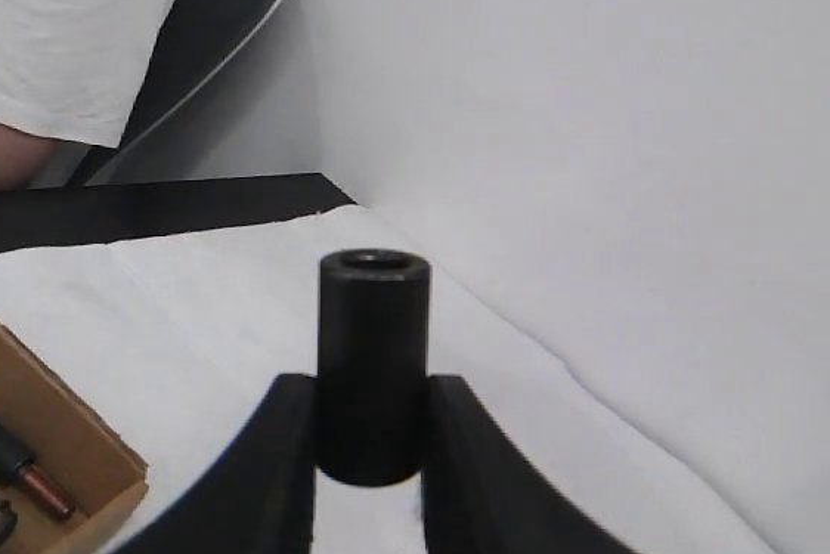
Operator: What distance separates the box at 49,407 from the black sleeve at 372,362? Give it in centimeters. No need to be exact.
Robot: 29
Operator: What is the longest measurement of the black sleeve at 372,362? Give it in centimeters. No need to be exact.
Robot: 4
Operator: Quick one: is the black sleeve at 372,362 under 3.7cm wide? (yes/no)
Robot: Yes
